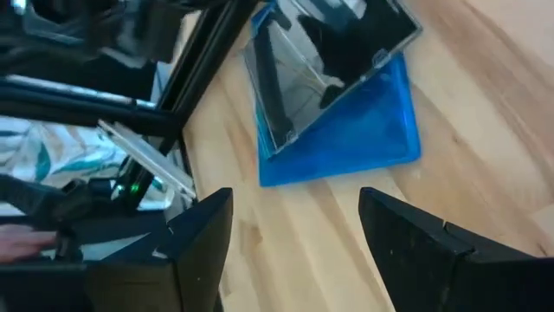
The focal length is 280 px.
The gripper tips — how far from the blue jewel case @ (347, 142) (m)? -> 0.095
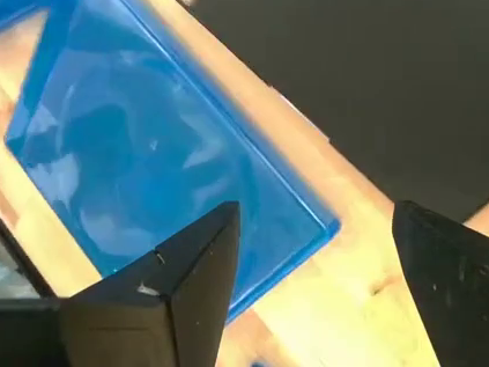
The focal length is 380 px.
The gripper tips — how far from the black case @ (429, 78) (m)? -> 0.057
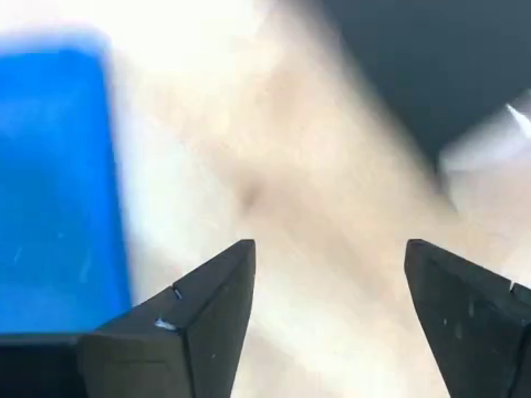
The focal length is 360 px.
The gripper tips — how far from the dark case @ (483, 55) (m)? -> 0.084
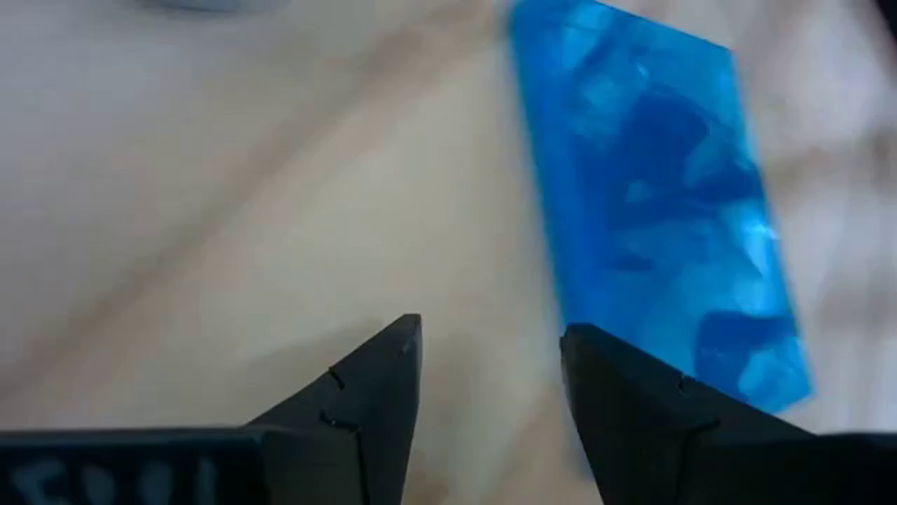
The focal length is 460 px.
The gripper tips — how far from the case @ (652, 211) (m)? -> 0.144
